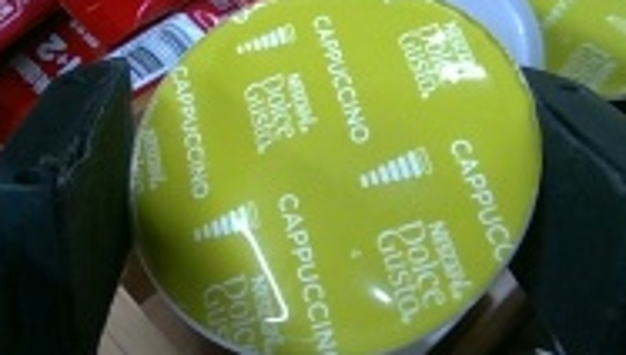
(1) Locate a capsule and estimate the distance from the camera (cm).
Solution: (x=333, y=169), 7.9 cm
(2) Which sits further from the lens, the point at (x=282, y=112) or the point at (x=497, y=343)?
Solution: The point at (x=497, y=343)
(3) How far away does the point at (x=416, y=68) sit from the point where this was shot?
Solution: Approx. 8.2 cm
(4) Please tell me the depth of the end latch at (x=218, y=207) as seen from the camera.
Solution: Not in the image
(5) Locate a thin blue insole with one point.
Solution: No thin blue insole in view
